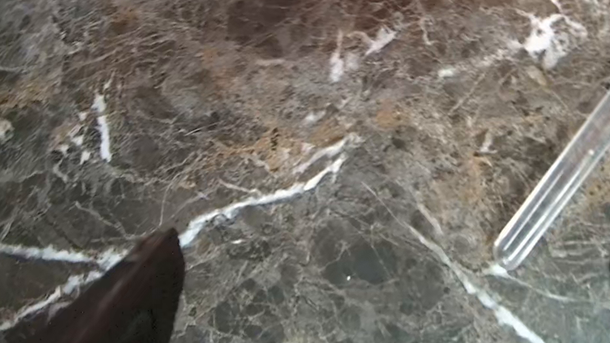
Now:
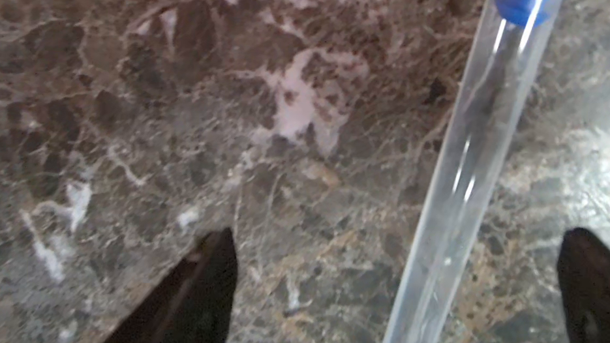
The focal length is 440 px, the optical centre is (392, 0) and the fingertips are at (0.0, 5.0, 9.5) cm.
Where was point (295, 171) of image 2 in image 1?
[524, 70]
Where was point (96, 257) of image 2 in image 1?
[370, 75]
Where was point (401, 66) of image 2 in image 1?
[603, 40]
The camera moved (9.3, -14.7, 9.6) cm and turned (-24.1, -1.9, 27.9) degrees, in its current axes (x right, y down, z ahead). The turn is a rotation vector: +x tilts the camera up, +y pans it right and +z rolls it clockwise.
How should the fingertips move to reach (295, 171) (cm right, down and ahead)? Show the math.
In image 1: (524, 70)
Lens distortion: small
Corrected for the turn = (524, 70) rotated by (24.1, 1.9, -27.9) degrees = (519, -191)
Parallax in y = -191 - 171 = -362 px
Pixels from centre = -191 - 0 = -191 px
Depth = (focal length * move down - pixels from centre * move ahead) / parallax = (440 * (-14.7) - (-191) * 9.6) / (-362) = (-6468 - (-1833.6)) / (-362) = -4634.4 / (-362) = 12.8 cm
Right of the camera ≈ -2.8 cm
Down from the camera ≈ 4.7 cm
Offset = (right, down, depth) - fingertips = (-2.8, 4.7, 12.8) - (0.0, 5.0, 9.5) = (-2.8, -0.3, 3.3) cm
Would closing now pinch that exact spot? no
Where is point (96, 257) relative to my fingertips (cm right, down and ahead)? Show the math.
In image 1: (370, 75)
Lens distortion: small
Corrected for the turn = (370, 75) rotated by (24.1, 1.9, -27.9) degrees = (377, -108)
Parallax in y = -108 - 257 = -365 px
Pixels from centre = -108 - 0 = -108 px
Depth = (focal length * move down - pixels from centre * move ahead) / parallax = (440 * (-14.7) - (-108) * 9.6) / (-365) = (-6468 - (-1036.8)) / (-365) = -5431.2 / (-365) = 14.9 cm
Right of the camera ≈ -10.0 cm
Down from the camera ≈ 8.2 cm
Offset = (right, down, depth) - fingertips = (-10.0, 8.2, 14.9) - (0.0, 5.0, 9.5) = (-10.0, 3.2, 5.4) cm
Would closing now pinch that exact spot? no
